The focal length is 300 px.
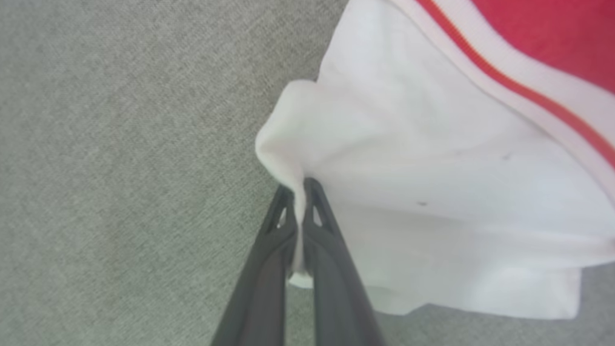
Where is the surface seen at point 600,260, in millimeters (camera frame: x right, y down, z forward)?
(105, 32, 101)

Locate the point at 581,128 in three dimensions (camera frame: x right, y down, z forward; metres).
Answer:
(0.093, -0.015, 0.097)

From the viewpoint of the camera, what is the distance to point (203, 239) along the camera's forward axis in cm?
12.0

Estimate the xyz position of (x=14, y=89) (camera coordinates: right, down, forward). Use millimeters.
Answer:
(-137, -39, 133)

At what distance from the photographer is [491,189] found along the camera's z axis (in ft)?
0.329

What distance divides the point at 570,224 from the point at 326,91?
97mm

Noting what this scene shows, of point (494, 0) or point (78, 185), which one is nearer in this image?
point (494, 0)

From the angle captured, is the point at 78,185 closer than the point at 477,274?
No

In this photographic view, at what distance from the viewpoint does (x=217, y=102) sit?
0.379 feet

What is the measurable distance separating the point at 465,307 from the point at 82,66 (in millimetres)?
184

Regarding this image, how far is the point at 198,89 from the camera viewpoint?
117 millimetres

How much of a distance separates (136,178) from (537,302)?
16.2cm

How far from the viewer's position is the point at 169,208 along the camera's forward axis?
0.121m

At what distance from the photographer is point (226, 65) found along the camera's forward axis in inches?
4.50

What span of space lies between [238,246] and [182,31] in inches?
3.48

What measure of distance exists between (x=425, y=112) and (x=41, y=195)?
16.7 centimetres

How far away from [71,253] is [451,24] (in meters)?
0.181

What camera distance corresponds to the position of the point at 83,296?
5.16 inches

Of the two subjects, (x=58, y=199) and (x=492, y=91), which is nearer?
(x=492, y=91)

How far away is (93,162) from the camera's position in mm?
126

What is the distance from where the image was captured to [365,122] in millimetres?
104
